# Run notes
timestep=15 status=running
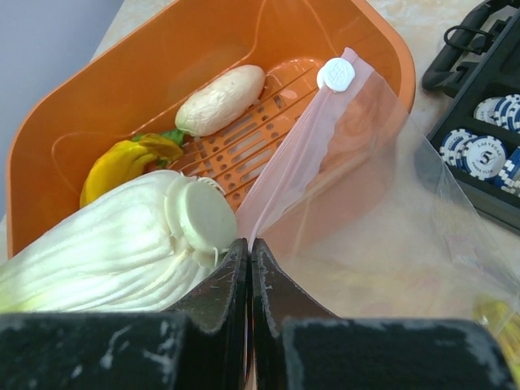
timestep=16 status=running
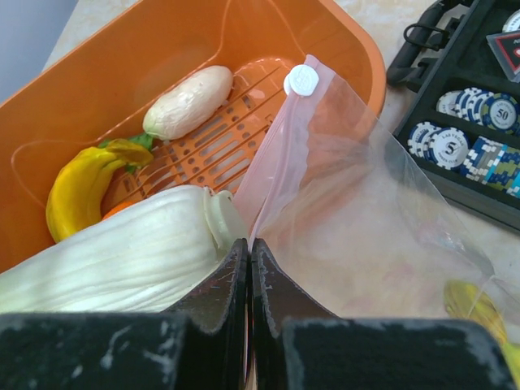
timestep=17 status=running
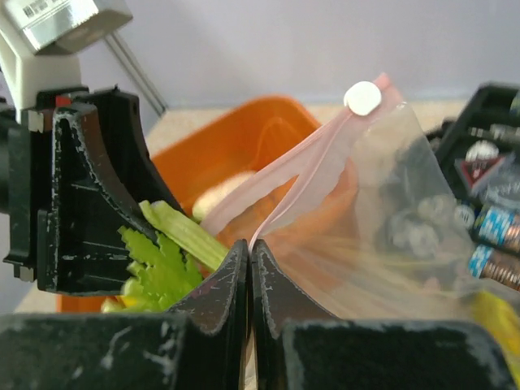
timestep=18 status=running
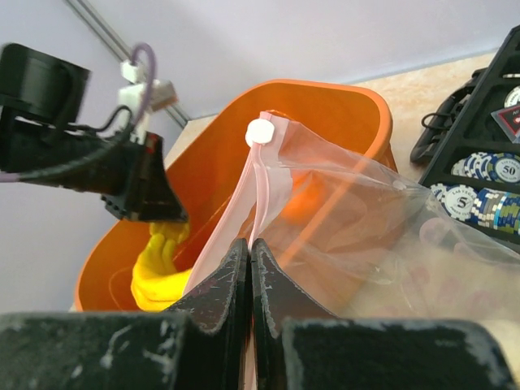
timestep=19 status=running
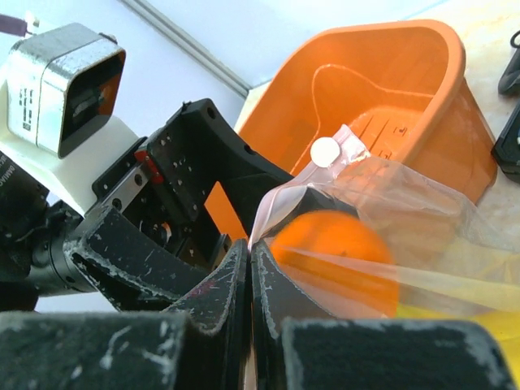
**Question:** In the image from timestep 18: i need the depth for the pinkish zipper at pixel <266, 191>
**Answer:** Looks like 0.171 metres.

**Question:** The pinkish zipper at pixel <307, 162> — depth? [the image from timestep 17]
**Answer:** That's 0.187 metres.

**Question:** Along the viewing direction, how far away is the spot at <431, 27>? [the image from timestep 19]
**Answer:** Estimated at 0.297 metres.

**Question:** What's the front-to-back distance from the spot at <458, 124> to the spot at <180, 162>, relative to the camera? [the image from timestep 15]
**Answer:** 0.148 metres more distance.

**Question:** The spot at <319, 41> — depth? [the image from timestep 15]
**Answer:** I'd say 0.409 metres.

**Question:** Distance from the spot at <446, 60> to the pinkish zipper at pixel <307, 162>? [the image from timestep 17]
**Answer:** Straight line: 0.537 metres.

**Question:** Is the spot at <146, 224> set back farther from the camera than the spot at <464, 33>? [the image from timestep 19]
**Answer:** nope

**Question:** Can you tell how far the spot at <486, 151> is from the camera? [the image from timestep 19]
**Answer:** The camera is 0.329 metres from the spot at <486, 151>.

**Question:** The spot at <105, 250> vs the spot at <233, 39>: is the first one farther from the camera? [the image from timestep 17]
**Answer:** nope

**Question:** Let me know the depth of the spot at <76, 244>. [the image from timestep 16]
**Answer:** The spot at <76, 244> sits about 0.162 metres away.

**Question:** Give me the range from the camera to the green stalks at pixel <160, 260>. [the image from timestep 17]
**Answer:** Its depth is about 0.191 metres.

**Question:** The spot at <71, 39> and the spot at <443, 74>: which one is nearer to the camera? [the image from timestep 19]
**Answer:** I'd say the spot at <71, 39>.

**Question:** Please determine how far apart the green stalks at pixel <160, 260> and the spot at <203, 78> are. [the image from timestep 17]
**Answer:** It's about 0.748 metres.

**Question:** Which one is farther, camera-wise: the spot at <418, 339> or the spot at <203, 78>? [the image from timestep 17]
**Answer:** It would be the spot at <203, 78>.

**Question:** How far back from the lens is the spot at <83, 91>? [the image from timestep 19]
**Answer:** 0.139 metres from the camera.

